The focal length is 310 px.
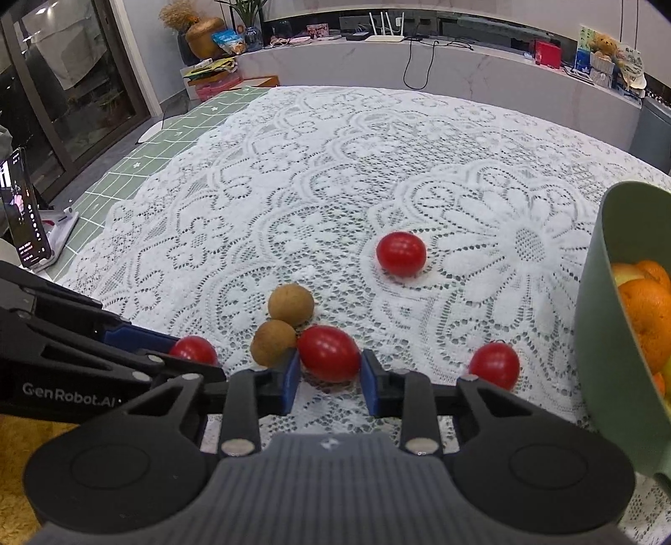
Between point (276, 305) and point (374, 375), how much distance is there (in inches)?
3.65

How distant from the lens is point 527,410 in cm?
6.4

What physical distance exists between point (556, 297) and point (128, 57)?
2966 mm

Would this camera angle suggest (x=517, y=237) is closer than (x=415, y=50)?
Yes

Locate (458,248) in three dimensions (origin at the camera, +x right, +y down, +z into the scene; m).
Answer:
(0.094, -0.025, 0.217)

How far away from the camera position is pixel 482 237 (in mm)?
221

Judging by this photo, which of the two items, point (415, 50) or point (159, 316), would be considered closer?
point (159, 316)

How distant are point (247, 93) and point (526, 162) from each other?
54.4 centimetres

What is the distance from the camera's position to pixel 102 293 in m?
0.246

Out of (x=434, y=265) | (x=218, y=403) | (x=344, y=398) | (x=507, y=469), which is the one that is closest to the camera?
(x=507, y=469)

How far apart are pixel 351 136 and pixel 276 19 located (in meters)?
2.133

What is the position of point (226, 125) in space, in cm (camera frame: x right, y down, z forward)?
(-16.9, -25.4, 44.4)

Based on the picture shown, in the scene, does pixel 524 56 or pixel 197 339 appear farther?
pixel 524 56

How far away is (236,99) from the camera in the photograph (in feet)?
1.765

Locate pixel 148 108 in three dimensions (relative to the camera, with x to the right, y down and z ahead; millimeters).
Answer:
(-1575, -1497, 2072)

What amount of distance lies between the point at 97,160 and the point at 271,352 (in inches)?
101.88

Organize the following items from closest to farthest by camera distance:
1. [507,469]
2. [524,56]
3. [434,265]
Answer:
[507,469] < [434,265] < [524,56]

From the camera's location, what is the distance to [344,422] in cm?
15.7

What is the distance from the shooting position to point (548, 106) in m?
1.089

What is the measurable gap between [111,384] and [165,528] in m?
0.068

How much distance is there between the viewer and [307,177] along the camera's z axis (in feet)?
0.991

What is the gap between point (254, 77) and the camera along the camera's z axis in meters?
1.764

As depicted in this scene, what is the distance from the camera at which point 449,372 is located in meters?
0.164
